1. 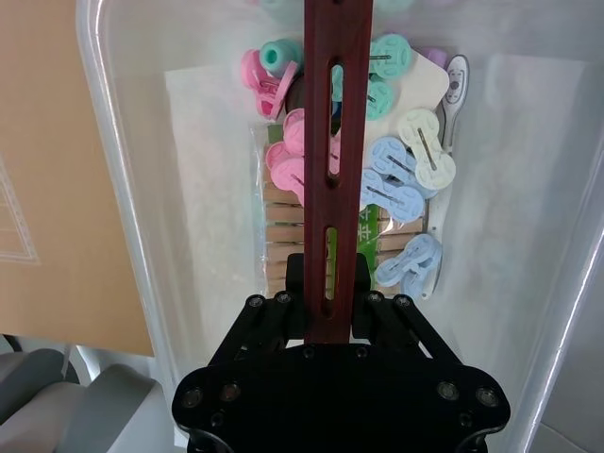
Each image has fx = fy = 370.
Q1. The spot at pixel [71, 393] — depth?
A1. 0.591 m

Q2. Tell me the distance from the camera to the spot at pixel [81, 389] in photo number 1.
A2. 0.605 m

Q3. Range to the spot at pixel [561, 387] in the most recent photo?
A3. 0.986 m

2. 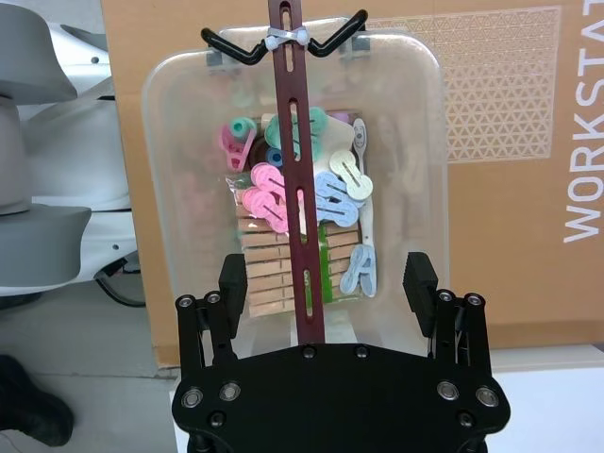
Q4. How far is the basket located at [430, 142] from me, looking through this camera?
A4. 0.239 m

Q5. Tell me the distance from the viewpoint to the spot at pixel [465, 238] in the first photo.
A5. 0.296 m

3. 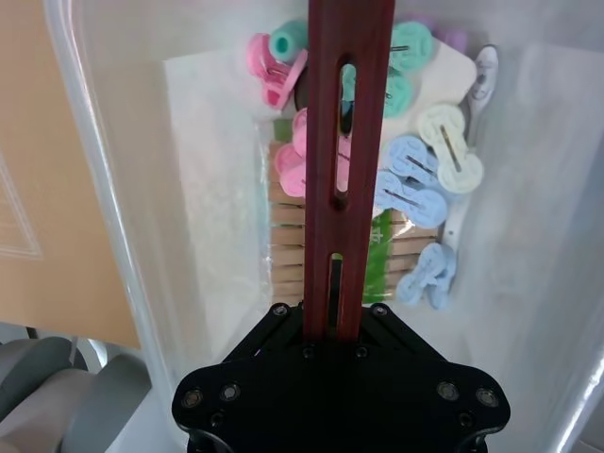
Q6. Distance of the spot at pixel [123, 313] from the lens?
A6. 0.482 m

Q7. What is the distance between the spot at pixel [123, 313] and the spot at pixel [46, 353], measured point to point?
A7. 0.241 m

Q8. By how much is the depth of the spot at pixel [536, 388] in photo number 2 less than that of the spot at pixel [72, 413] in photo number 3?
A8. 0.124 m

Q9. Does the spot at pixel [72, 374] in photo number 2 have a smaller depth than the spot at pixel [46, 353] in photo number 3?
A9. nope

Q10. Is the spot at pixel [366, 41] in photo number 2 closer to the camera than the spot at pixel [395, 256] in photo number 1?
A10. yep

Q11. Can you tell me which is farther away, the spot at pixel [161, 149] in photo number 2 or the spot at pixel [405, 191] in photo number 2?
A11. the spot at pixel [405, 191] in photo number 2

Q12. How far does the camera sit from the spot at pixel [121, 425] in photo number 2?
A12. 1.039 m

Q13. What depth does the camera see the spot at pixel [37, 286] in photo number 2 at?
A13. 0.381 m

